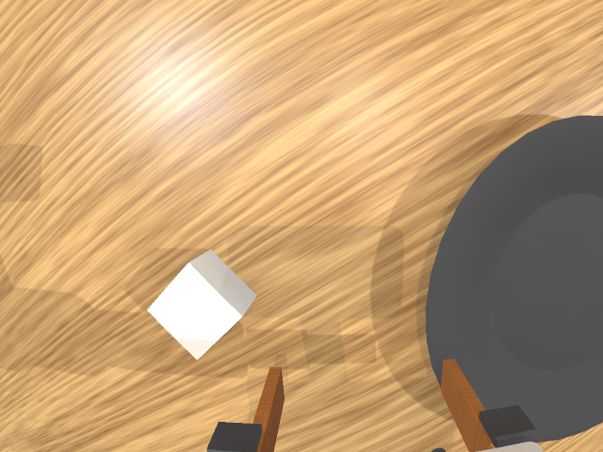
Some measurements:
1. Estimate the true distance between pixel (x=150, y=349) and the plate seen at (x=566, y=274). [centimetres]
24.1 cm
2. How far does the camera sit from the plate seen at (x=566, y=274)? [centimetres]
17.2 cm
3. Which is nearer to the camera, would you say: the block seen at (x=202, y=303) or pixel (x=150, y=349)?
the block seen at (x=202, y=303)
4. the depth at pixel (x=532, y=237)? [centimetres]
17.2 cm
5. Less than 9.4 cm from the camera: is that where pixel (x=382, y=40) is?
nope
6. How far does pixel (x=99, y=293) lie from the point of view of this shot? [centimetres]
20.9 cm
7. How much distance separates the camera from pixel (x=361, y=122)? [centimetres]
17.8 cm
8. Along the viewing direction, how far away is pixel (x=391, y=402)? [centimetres]
19.8 cm
